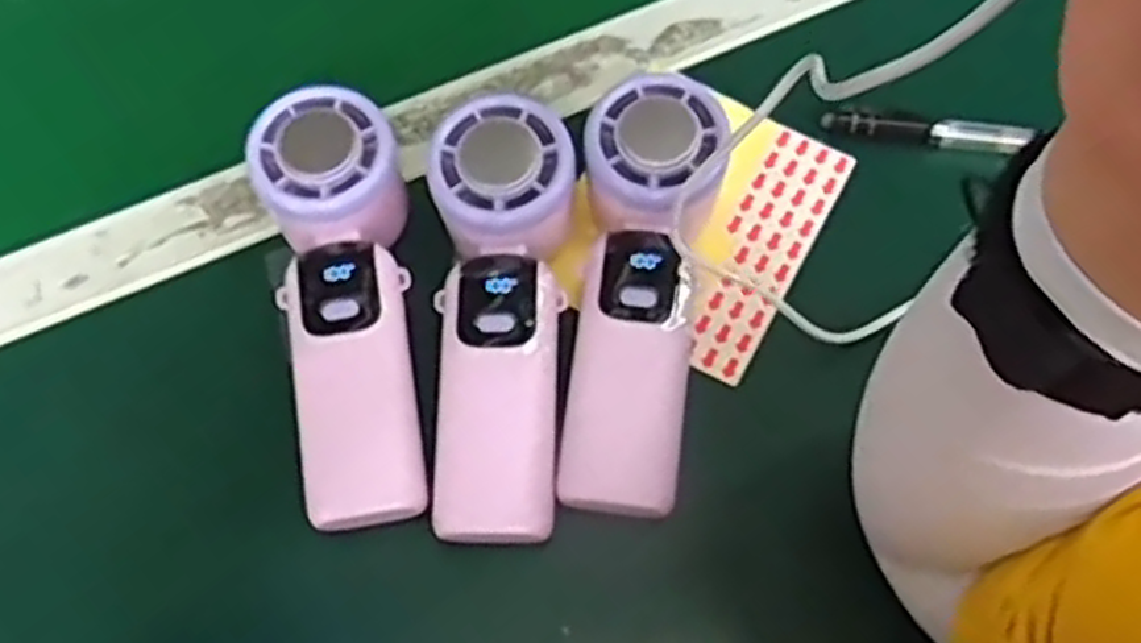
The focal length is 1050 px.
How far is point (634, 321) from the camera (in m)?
0.382
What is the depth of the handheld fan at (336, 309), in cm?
40.5
